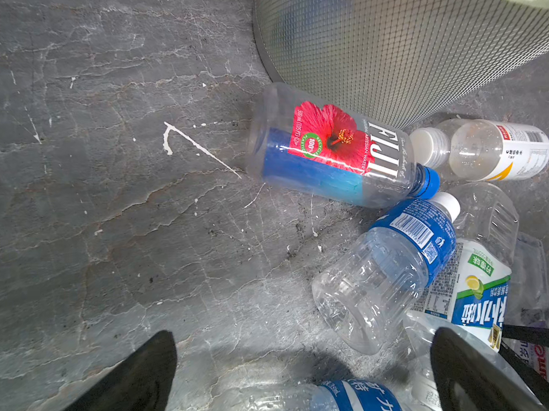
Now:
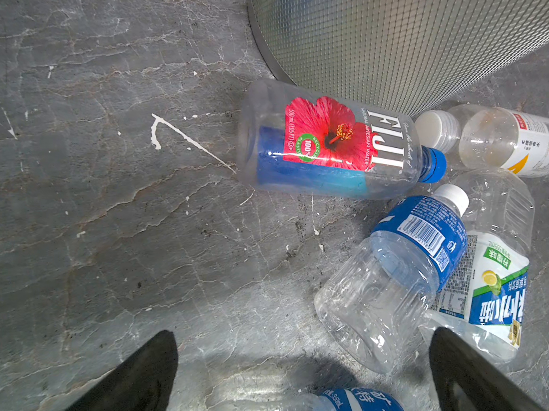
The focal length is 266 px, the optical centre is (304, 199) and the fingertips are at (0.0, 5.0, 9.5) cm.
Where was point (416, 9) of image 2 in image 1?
[406, 35]
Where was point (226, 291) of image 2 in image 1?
[231, 287]
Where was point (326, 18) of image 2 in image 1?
[326, 39]
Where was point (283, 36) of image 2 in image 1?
[286, 53]
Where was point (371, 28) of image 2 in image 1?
[367, 49]
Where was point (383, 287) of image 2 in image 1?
[376, 281]
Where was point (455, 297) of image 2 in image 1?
[440, 299]
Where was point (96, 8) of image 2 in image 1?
[114, 25]
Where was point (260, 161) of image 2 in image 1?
[267, 153]
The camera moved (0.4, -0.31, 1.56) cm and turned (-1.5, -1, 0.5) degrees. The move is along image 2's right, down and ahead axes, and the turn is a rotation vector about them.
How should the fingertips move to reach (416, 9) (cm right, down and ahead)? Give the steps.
In image 1: (406, 35)
Lens distortion: small
Without the rotation = (406, 35) rotated by (1.5, 1, -0.5) degrees = (412, 23)
Shift in y = 23 - 9 = 14 px
Pixels from centre = 23 - 199 = -176 px
Depth = (focal length * move down - pixels from centre * move ahead) / shift = (266 * (-0.31) - (-176) * 1.56) / 14 = (-82.46 - (-274.56)) / 14 = 192.1 / 14 = 13.7 cm
Right of the camera ~ 5.8 cm
Down from the camera ~ -9.2 cm
Offset = (right, down, depth) - fingertips = (5.8, -9.2, 13.7) - (0.0, 5.0, 9.5) = (5.8, -14.2, 4.2) cm
Between the fingers? no
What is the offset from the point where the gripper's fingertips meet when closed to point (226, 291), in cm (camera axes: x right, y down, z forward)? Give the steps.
In image 1: (231, 287)
Lens distortion: small
Without the rotation = (231, 287) rotated by (1.5, 1, -0.5) degrees = (237, 280)
Shift in x = 237 - 226 = 11 px
Pixels from centre = 237 - 304 = -67 px
Depth = (focal length * move right - pixels from centre * move ahead) / shift = (266 * 0.4 - (-67) * 1.56) / 11 = (106.4 - (-104.52)) / 11 = 210.92 / 11 = 19.2 cm
Right of the camera ~ -5.6 cm
Down from the camera ~ 6.2 cm
Offset = (right, down, depth) - fingertips = (-5.6, 6.2, 19.2) - (0.0, 5.0, 9.5) = (-5.6, 1.2, 9.7) cm
Between the fingers? no
